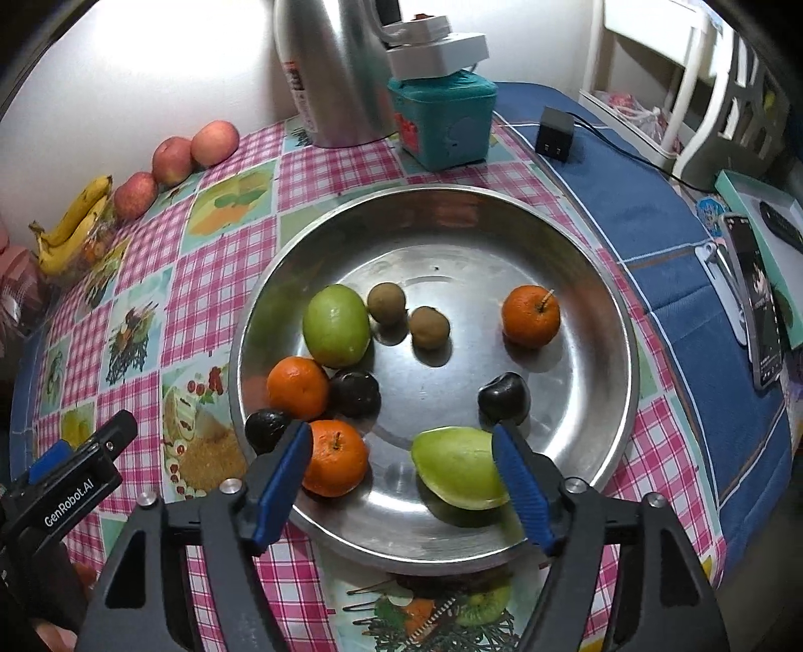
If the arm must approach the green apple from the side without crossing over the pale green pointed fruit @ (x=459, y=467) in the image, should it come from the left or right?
left
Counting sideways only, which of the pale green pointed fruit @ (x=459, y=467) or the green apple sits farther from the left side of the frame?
the pale green pointed fruit
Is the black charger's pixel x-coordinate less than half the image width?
no
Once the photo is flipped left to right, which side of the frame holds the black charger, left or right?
left
